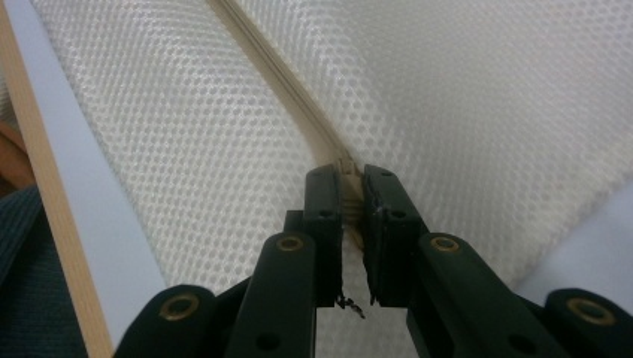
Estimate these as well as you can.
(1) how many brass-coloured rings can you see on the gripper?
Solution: There are four brass-coloured rings visible on the gripper.
(2) Say the depth of the zipper tape at x=351, y=175. Use cm. Round it. Just the number.
Solution: 11
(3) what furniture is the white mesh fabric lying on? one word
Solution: Table
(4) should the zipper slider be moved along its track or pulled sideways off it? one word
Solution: Along
(5) How much distance lies between the spot at x=627, y=121 and the zipper tape at x=351, y=175, point to point? Use cm. Round it. Just the number.
Solution: 13
